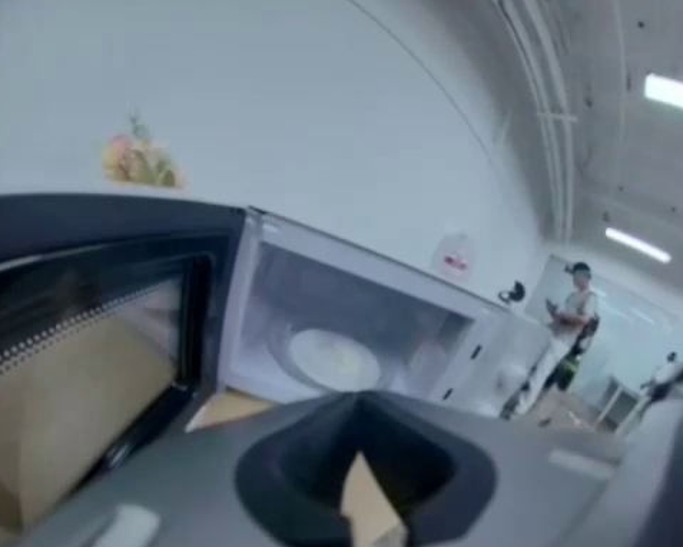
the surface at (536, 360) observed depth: 22 centimetres
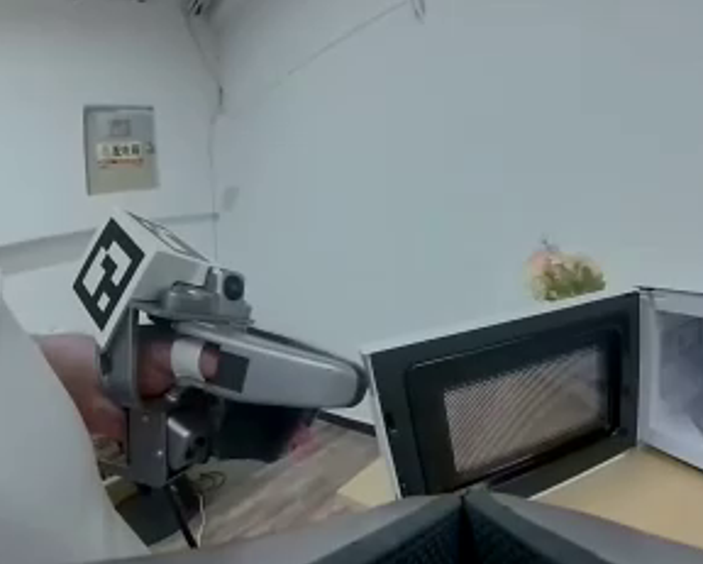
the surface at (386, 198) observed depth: 154 centimetres
